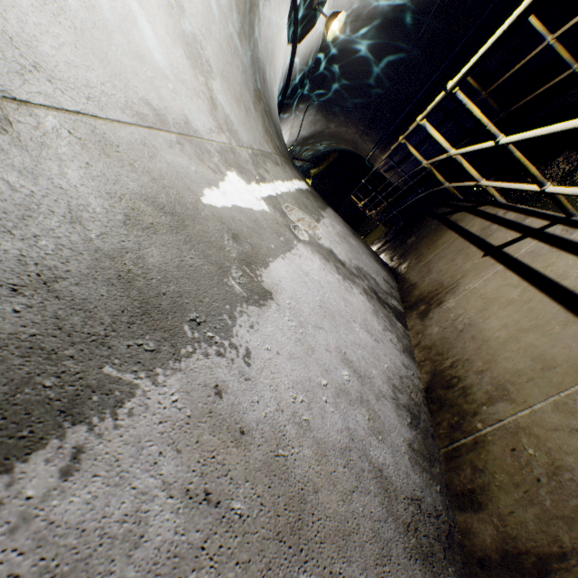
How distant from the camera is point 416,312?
277 centimetres

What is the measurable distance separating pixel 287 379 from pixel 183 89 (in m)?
2.13

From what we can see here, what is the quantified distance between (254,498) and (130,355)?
47 centimetres

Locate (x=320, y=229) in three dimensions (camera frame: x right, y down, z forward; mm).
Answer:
(315, -599, 2926)

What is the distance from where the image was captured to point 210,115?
231 centimetres

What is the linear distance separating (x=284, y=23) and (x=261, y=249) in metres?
4.83

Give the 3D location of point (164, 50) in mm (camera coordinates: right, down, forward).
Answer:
(-838, -1612, 1950)

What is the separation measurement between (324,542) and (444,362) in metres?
1.54

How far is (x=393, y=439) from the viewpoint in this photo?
1.29 meters

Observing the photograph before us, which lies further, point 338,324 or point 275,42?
point 275,42

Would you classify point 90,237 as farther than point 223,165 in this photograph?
No

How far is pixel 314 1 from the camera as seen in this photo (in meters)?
4.63

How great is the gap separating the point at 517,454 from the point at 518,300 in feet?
3.33

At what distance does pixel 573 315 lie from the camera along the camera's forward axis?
57.1 inches

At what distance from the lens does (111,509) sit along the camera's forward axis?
52 centimetres

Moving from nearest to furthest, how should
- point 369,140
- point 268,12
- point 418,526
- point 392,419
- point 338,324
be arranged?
point 418,526 → point 392,419 → point 338,324 → point 268,12 → point 369,140

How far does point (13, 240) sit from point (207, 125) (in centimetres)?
185

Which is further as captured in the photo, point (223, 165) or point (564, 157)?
point (564, 157)

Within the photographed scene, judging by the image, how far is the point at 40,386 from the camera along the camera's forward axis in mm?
562

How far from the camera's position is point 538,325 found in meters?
1.57

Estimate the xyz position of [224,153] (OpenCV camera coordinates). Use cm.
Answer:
(-49, -102, 218)

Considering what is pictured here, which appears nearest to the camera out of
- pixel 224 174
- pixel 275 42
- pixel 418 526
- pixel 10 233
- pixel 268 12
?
pixel 10 233

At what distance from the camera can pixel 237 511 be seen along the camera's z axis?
2.17 ft
